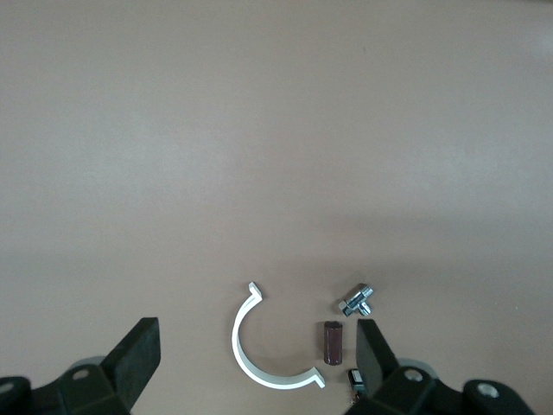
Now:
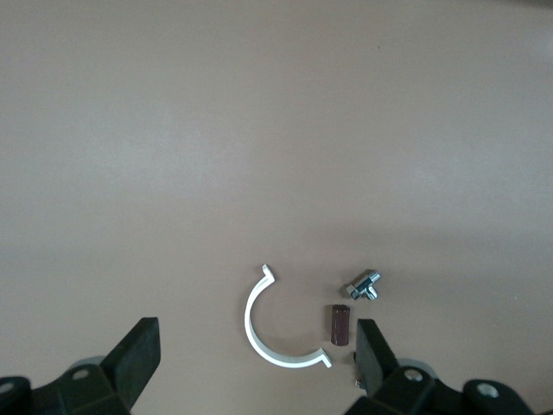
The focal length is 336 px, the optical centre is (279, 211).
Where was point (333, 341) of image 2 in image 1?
[325, 360]
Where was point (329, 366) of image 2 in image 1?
[323, 386]
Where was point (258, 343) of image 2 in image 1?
[247, 364]
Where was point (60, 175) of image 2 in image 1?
[33, 193]
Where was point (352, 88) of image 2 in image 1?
[338, 93]
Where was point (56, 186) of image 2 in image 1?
[29, 205]
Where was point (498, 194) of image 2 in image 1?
[496, 200]
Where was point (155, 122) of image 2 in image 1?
[131, 135]
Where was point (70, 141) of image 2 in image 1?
[42, 158]
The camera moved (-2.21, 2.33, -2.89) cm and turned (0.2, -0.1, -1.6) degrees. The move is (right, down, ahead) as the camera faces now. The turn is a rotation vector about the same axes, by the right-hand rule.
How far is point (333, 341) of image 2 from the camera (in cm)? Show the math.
In image 1: (325, 360)
Lens distortion: small
Without the rotation = (325, 360) rotated by (-0.2, 0.1, 1.6) degrees = (321, 363)
Disparity in y = 363 − 341 = 22 px
Pixels from centre = 363 − 211 = 152 px
Depth = (focal length × move down − pixels from centre × move ahead) / disparity = (336 × 2.33 − 152 × (-2.89)) / 22 = (782.88 − (-439.28)) / 22 = 1222.16 / 22 = 55.6 cm
